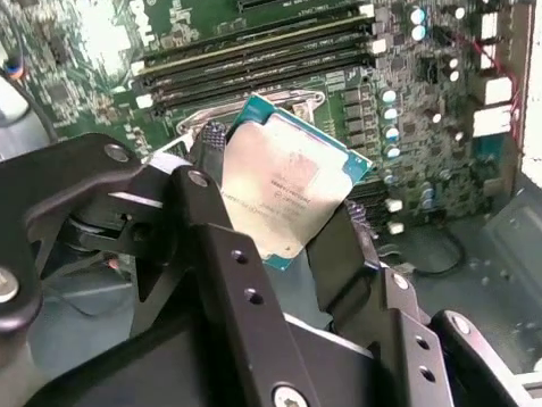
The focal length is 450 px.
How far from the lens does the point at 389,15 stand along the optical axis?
280mm

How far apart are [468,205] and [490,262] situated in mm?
67

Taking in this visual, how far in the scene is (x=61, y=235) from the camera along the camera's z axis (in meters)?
0.096

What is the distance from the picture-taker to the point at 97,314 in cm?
34.7

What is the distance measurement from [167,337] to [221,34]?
24.8 centimetres

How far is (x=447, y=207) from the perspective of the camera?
0.352m

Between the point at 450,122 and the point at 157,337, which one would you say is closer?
the point at 157,337

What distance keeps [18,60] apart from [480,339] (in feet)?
0.968

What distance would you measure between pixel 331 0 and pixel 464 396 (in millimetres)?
239

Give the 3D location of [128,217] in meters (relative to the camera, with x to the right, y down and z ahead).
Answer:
(-0.032, 0.003, 0.101)

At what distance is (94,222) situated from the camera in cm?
9.9

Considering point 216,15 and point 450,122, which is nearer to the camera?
point 216,15

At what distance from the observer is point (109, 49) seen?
0.285m

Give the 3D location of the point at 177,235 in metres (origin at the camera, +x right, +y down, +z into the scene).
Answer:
(-0.020, 0.007, 0.097)

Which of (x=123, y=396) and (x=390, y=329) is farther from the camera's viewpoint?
(x=390, y=329)

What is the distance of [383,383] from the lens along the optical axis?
8.4 cm

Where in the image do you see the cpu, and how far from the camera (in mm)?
(286, 191), 147 mm

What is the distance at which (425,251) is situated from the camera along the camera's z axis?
33.4 centimetres
